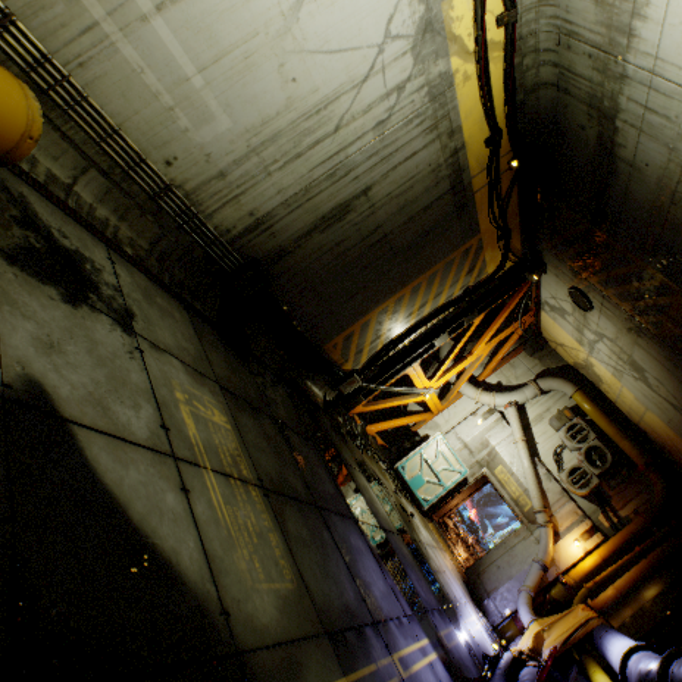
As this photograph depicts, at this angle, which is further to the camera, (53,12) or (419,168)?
(419,168)

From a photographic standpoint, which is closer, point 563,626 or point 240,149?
point 240,149

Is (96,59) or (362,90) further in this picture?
(362,90)

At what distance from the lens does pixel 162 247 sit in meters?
6.81

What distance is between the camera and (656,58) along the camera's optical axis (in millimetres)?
5588

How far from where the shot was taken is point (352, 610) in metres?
5.40

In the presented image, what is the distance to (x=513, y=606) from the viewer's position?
45.2 feet

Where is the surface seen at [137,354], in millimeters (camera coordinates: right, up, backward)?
(-1891, -102, -4652)

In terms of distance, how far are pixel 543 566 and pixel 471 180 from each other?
36.4 feet

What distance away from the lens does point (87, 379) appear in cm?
368

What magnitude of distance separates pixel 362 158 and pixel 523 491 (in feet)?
40.1

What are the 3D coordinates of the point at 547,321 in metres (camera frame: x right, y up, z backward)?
(7.03, 0.71, -15.38)

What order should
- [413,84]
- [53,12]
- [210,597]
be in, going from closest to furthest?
1. [210,597]
2. [53,12]
3. [413,84]

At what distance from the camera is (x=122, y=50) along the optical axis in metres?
4.88

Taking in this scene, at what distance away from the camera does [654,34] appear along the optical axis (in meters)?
5.39

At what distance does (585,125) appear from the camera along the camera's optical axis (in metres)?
7.60

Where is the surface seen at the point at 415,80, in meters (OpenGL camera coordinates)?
(1.13, 3.96, -6.68)

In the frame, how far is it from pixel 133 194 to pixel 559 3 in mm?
6732

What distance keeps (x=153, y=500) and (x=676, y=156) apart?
7.88m

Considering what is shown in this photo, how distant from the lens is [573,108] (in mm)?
7568

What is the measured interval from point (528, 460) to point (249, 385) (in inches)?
435

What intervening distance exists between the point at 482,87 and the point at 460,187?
6.60 ft

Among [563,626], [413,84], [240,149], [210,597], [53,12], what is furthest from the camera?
[563,626]
